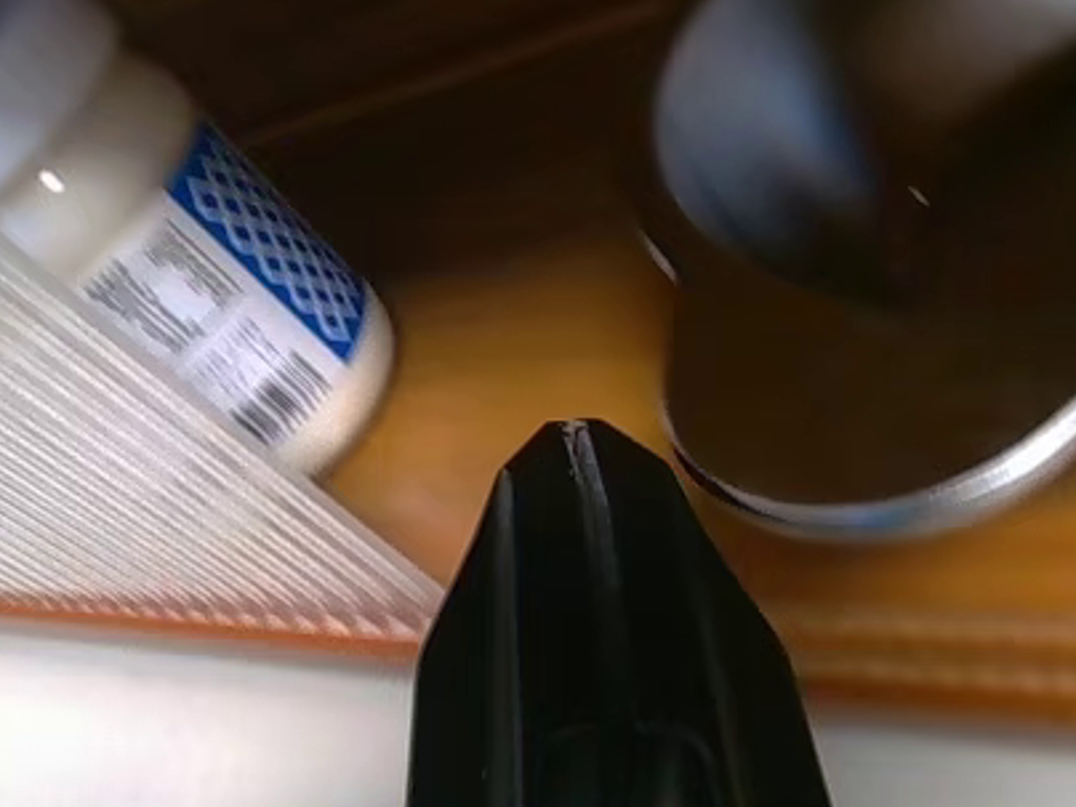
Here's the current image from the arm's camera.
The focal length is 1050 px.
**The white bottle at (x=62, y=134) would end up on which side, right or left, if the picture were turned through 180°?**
Right

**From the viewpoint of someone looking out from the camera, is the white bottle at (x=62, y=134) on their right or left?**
Left

